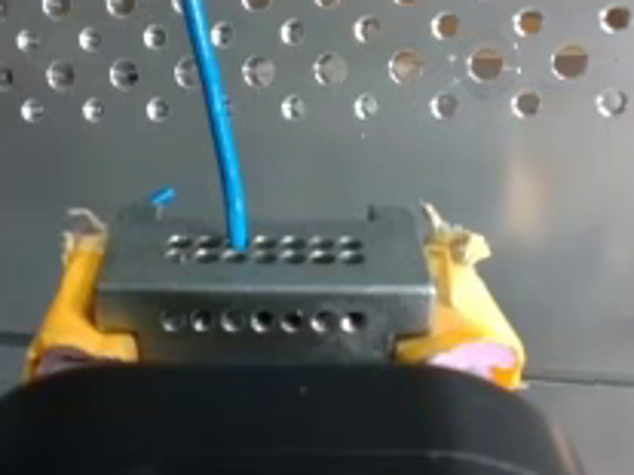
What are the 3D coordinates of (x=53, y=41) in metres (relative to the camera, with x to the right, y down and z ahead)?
(-0.078, -0.058, 0.270)

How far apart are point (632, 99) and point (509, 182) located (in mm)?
37

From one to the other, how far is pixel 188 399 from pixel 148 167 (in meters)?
0.189

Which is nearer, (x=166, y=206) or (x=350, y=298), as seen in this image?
(x=350, y=298)

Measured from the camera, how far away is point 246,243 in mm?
127

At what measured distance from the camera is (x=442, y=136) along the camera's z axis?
0.847 feet

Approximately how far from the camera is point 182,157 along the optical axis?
0.265m

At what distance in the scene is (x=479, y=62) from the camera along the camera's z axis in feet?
0.827

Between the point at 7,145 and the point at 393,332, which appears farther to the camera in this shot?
the point at 7,145

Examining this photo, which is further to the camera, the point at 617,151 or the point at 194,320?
the point at 617,151

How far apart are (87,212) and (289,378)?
17.7 cm

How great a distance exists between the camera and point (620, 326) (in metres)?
0.255

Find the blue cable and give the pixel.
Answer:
(203, 32)

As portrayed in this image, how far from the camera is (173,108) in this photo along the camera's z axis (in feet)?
0.865

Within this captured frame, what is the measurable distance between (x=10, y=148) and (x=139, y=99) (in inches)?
1.75

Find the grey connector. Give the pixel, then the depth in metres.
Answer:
(255,274), 0.121 metres

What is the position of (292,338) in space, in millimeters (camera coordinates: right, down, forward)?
(-3, 13, 121)

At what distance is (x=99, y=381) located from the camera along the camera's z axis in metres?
0.088

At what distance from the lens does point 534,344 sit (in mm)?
262
